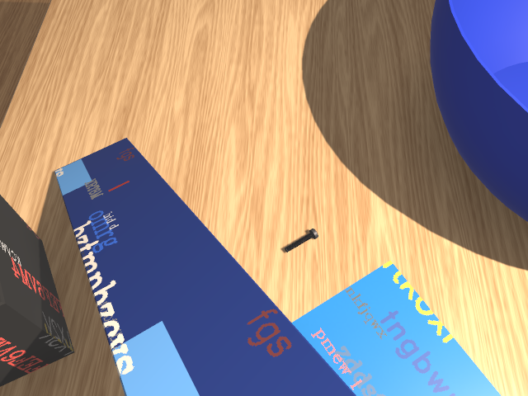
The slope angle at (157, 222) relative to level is 32°.
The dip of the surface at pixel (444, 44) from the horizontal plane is 86°.
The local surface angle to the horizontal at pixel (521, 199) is 69°.
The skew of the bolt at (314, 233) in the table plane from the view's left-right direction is 32°.
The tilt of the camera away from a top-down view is 31°.
